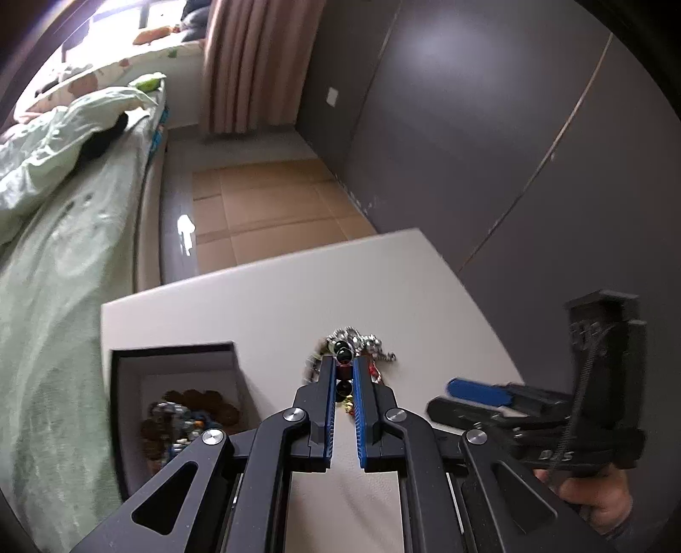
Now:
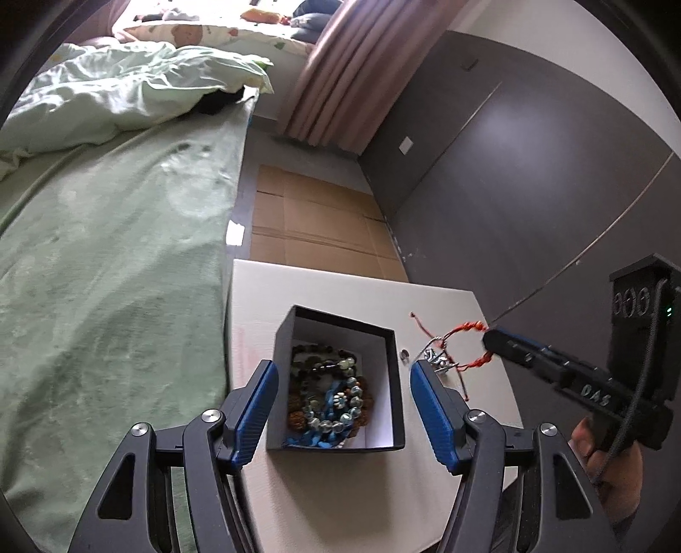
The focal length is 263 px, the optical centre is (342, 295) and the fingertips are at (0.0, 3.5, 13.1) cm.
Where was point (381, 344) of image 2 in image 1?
[231, 358]
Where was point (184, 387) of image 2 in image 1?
[84, 446]
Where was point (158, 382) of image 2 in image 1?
[70, 445]
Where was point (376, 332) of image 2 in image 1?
[212, 345]
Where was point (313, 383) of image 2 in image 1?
[167, 424]
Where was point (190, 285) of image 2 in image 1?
[74, 347]
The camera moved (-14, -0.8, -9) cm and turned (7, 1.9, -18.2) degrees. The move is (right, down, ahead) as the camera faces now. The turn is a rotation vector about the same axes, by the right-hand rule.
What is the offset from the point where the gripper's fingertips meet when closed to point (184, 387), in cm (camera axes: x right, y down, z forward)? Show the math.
In image 1: (84, 446)
Lens distortion: too large to triangulate
Estimated depth ~ 18.6 cm
Right of the camera ~ -13.6 cm
Down from the camera ~ 7.9 cm
Offset = (right, down, depth) - fingertips = (-13.6, 7.9, 18.6) - (0.0, 3.5, 13.1) = (-13.6, 4.4, 5.5) cm
Between the fingers? no
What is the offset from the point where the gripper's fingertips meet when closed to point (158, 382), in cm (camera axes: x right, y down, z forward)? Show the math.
In image 1: (70, 445)
Lens distortion: too large to triangulate
Estimated depth ~ 17.5 cm
Right of the camera ~ -15.7 cm
Down from the camera ~ 7.4 cm
Offset = (right, down, depth) - fingertips = (-15.7, 7.4, 17.5) - (0.0, 3.5, 13.1) = (-15.7, 3.9, 4.4) cm
Between the fingers? no
